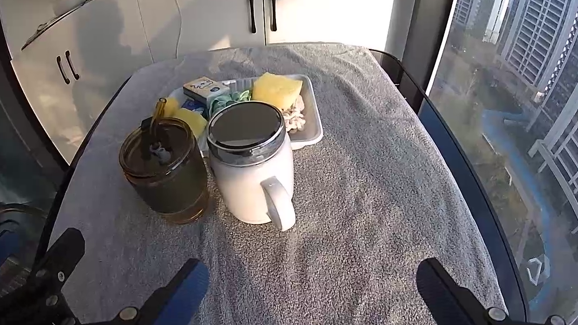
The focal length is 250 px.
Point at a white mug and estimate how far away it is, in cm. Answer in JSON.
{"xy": [249, 146], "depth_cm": 20.7}
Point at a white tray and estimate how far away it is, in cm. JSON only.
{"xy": [311, 135], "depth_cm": 35.6}
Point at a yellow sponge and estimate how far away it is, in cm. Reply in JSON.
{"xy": [277, 90], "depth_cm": 36.3}
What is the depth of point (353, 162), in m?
0.36
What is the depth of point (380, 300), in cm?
24.2
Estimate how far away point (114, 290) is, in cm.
22.5
